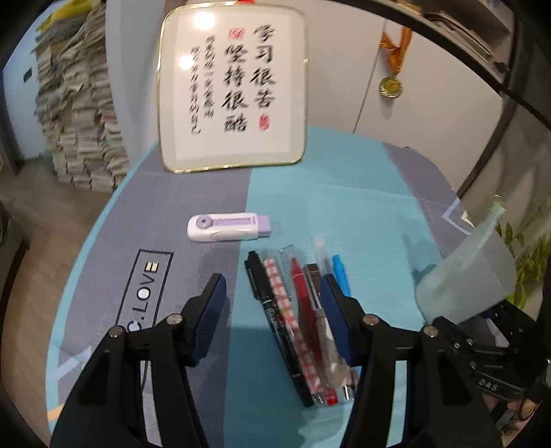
Along the camera's viewing axis, the spot at pixel (x=272, y=390) is 12 cm out.
The z-distance from the camera to the spot at pixel (x=280, y=76) is 22 cm.
The estimated depth of the spot at pixel (x=228, y=304) from the camera is 16 cm.
The actual distance between the spot at pixel (x=362, y=64) and the spot at pixel (x=280, y=76) is close to 35 cm.
Depth comparison of the spot at pixel (x=407, y=199) and the spot at pixel (x=412, y=150): the farther is the spot at pixel (x=412, y=150).
